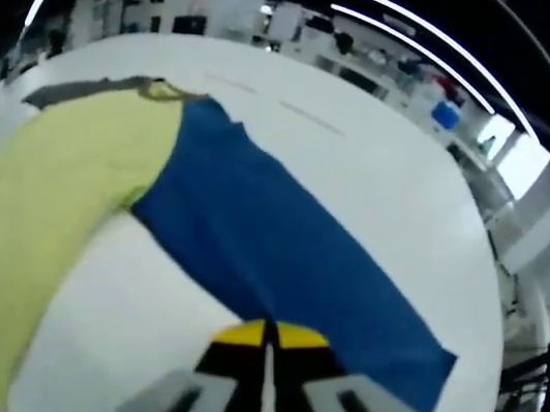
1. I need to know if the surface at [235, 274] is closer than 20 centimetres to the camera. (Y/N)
Y
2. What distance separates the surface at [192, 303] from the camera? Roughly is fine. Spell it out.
Eleven centimetres
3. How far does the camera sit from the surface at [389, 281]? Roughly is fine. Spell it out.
Seventeen centimetres
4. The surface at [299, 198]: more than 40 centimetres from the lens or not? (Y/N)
N
